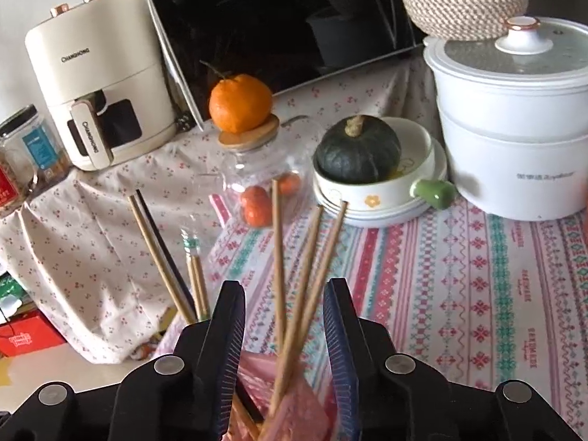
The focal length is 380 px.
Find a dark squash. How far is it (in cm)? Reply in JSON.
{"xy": [359, 149], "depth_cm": 43.1}
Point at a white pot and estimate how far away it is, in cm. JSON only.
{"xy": [539, 83], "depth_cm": 27.1}
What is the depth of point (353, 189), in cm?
41.7
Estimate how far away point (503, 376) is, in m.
0.25
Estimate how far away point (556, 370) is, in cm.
23.4
